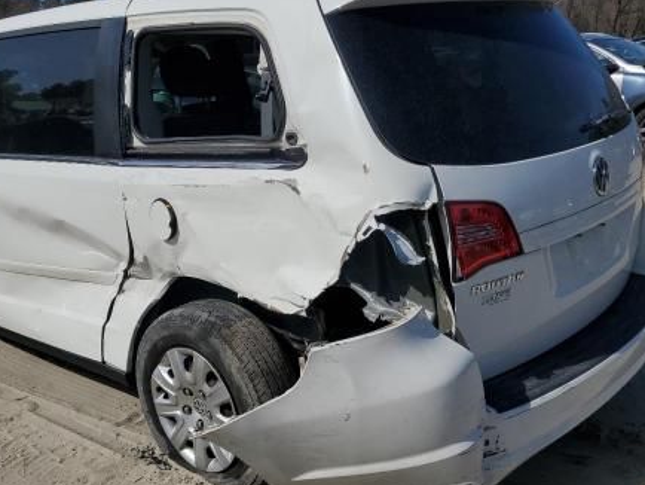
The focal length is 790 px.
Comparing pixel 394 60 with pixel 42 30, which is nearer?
pixel 394 60

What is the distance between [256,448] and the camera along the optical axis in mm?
2629

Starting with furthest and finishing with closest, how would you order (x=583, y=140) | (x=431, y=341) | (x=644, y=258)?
1. (x=644, y=258)
2. (x=583, y=140)
3. (x=431, y=341)

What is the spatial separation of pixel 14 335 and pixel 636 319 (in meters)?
2.97

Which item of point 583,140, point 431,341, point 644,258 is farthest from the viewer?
point 644,258

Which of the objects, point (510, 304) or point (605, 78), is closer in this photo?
point (510, 304)

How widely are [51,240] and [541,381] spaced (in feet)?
7.10

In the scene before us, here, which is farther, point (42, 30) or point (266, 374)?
point (42, 30)

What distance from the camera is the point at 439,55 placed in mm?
2668

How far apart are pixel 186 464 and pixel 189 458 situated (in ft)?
0.12

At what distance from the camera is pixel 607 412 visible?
361 cm

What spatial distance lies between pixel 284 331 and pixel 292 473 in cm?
48

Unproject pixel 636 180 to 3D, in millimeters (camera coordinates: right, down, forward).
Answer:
(1274, -252, 3301)

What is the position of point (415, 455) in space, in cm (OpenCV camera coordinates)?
(28, 64, 241)

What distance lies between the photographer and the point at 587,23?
43484mm

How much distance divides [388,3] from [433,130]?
0.47 m

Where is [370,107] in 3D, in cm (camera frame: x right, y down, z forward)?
(15, -43, 251)

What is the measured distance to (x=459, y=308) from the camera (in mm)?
2452

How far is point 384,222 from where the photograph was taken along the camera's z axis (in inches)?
95.6

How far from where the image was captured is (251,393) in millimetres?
2717

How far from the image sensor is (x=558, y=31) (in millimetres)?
3225

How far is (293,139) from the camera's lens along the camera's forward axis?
2659 mm

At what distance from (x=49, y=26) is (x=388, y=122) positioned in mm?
1936
